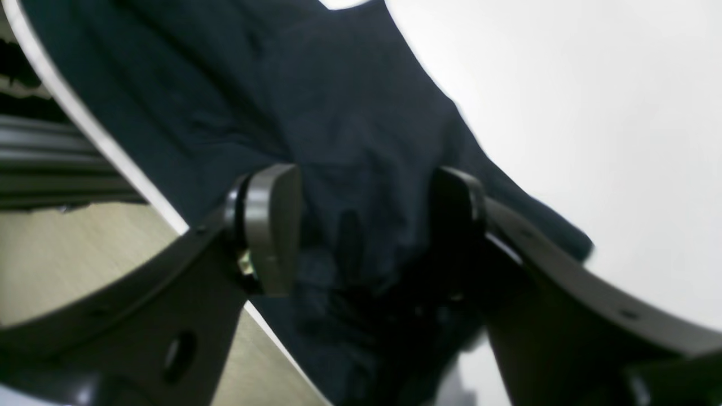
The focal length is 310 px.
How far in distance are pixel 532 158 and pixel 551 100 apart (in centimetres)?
4.7

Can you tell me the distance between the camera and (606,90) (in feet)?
0.770

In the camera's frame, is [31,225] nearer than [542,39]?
No

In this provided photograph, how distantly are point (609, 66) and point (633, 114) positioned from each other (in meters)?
0.041

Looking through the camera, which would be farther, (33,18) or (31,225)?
(31,225)

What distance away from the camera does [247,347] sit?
1.013m

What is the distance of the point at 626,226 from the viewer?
9.45 inches

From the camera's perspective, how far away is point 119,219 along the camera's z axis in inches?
42.70

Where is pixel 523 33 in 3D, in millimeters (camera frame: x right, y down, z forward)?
(126, -132, 239)

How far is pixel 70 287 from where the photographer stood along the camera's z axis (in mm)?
1127

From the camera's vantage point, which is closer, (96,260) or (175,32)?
(175,32)

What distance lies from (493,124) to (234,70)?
212 mm

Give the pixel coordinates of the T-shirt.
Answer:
(338, 113)

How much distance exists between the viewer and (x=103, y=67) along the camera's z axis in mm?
264

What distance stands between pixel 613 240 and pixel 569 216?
0.040 metres

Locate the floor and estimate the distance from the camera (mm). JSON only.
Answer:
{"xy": [73, 259], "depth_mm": 1118}

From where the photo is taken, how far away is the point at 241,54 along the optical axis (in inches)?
9.93

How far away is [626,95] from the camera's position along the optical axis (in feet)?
0.765

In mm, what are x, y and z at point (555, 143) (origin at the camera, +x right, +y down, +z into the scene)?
(152, -47, 241)
